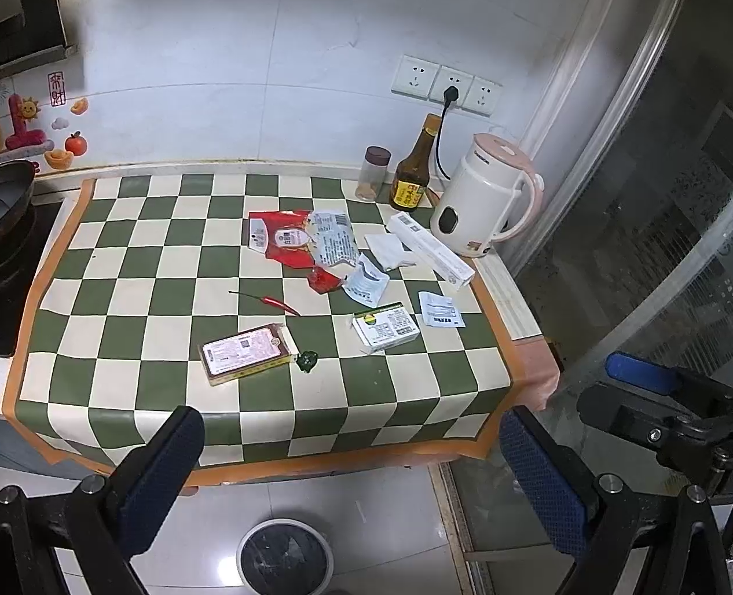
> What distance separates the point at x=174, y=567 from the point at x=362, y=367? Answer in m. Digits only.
0.907
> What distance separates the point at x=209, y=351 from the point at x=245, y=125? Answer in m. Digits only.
0.357
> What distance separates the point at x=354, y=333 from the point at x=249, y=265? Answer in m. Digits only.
0.166
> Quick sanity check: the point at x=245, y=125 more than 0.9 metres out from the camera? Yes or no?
no
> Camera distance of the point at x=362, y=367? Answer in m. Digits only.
0.403
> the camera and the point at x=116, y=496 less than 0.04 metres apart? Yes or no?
no
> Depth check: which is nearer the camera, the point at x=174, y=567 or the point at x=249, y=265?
point at x=249, y=265
